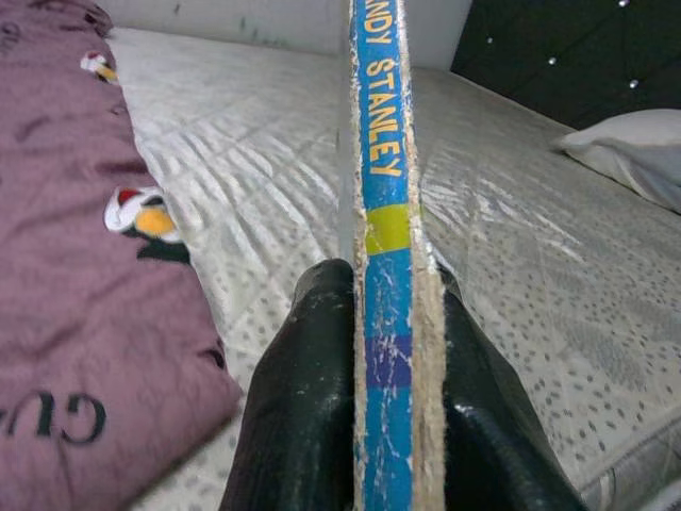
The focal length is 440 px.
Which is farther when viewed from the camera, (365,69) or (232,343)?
(232,343)

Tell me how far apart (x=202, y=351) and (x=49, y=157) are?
1.054ft

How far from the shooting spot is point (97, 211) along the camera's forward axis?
398 millimetres

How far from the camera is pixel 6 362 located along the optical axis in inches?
9.48

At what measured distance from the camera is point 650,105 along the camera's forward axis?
114.7cm

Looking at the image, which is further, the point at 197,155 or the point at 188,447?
the point at 197,155

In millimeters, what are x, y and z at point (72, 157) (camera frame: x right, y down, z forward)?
(-293, -109, 462)

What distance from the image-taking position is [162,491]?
237mm

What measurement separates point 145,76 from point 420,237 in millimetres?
900

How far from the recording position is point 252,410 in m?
0.065

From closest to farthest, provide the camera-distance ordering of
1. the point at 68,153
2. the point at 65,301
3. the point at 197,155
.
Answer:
the point at 65,301 → the point at 68,153 → the point at 197,155

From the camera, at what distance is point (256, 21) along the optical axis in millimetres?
1246

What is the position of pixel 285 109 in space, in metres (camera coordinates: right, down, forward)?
(-0.114, -0.288, 0.836)

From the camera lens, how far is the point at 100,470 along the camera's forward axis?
209 mm

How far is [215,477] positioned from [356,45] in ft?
0.813

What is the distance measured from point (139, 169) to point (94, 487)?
0.380 m

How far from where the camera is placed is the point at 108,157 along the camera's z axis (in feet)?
1.558

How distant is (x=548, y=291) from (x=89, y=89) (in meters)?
0.692

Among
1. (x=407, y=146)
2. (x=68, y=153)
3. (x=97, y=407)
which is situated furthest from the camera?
(x=68, y=153)

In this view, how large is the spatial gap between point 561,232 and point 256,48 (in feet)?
3.271

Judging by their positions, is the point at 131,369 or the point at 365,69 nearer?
the point at 365,69

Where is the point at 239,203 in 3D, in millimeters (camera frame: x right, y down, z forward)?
(-124, -63, 511)

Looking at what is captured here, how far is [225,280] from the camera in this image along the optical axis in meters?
0.396
